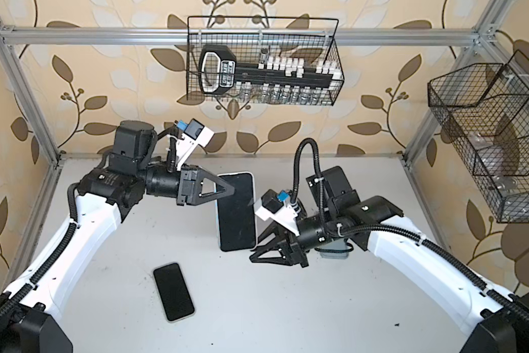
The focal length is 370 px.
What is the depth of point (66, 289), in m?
0.473
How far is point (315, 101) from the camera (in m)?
0.902
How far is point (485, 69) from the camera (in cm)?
93.2
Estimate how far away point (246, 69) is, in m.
0.849
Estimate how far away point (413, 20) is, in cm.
91.9
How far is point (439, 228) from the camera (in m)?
1.105
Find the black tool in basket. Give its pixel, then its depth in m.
(220, 70), 0.848 m
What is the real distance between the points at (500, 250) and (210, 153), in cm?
83.1
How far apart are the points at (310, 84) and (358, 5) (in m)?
0.229
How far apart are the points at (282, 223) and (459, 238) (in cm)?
67.6
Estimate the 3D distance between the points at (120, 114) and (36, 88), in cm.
24.2
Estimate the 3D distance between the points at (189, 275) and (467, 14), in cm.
93.2
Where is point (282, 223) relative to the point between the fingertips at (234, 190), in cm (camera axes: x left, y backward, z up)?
-8.4, 0.9, -5.7
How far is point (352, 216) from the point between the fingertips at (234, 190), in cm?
20.2
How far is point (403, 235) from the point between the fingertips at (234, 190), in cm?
27.7
